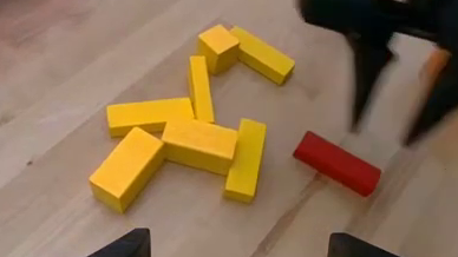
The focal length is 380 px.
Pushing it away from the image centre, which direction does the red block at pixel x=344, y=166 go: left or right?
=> right
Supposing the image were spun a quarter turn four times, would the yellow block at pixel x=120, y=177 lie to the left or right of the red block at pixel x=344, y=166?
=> left
